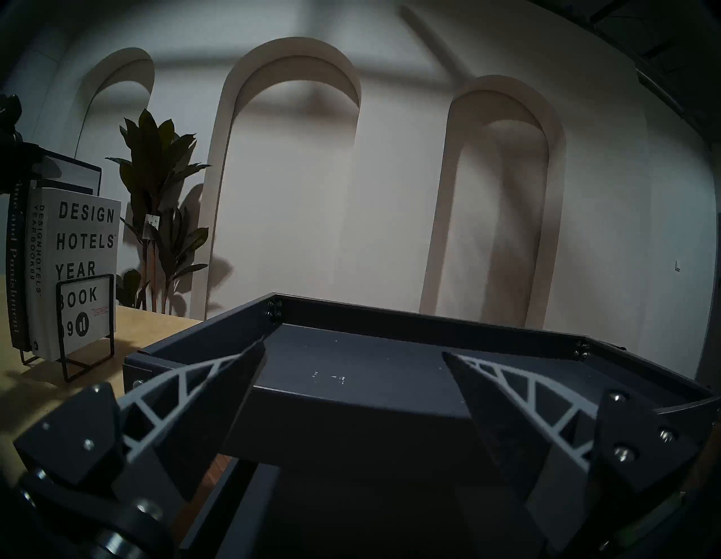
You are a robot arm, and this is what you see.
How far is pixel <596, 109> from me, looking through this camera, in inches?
Roughly 57.1 in.

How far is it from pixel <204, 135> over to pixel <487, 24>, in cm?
They're about 186.9 cm apart.

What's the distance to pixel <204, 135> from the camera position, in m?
The depth is 1.408 m.

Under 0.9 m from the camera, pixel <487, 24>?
no

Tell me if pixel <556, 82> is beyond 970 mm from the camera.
yes

